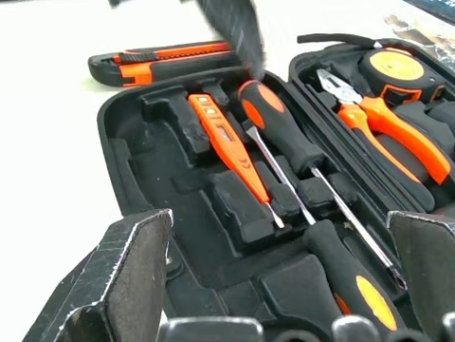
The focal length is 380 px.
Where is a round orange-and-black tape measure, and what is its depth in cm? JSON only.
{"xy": [396, 68], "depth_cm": 31.4}
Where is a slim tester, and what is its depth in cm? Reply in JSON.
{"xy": [233, 146], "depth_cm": 24.5}
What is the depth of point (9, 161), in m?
0.25
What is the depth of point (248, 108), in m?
0.27
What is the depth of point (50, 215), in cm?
22.6
